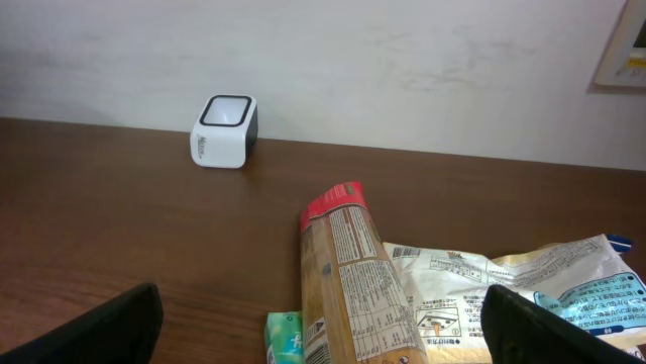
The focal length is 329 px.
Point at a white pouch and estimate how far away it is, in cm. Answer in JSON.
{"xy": [459, 279], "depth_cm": 26.5}
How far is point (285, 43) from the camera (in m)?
0.573
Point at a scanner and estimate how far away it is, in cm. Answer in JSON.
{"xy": [224, 132], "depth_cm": 51.8}
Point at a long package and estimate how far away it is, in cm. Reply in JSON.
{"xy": [352, 273], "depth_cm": 25.5}
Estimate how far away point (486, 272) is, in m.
0.278
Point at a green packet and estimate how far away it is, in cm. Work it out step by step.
Pixel: (285, 337)
Edge pixels: (264, 339), (301, 337)
Size in the image = √((301 - 264)² + (339 - 337)²) = 37 px
Real size ≈ 2.9 cm
Distance = focal length · real size / size in the image = 329 · 2.9 / 37 = 25.8 cm
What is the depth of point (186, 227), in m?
0.405
